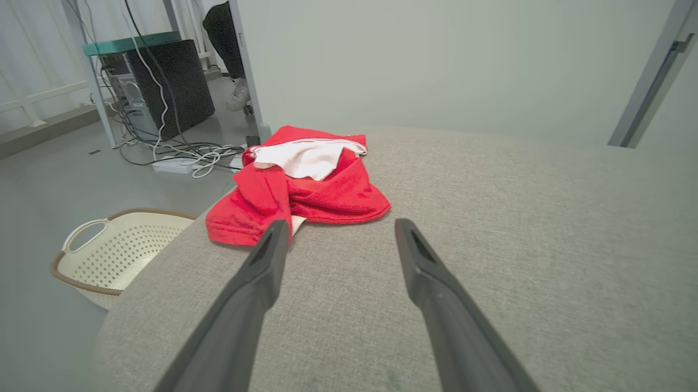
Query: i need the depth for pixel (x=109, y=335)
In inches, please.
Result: It's 7.7 in away.
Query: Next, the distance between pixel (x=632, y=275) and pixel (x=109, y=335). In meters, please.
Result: ~0.395 m
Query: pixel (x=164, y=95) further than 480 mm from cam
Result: Yes.
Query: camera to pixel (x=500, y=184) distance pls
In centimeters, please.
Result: Maybe 28.9 cm.
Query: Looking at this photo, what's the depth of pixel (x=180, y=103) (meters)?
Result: Estimated at 1.287 m.
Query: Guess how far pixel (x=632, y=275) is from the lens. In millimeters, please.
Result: Close to 185 mm.
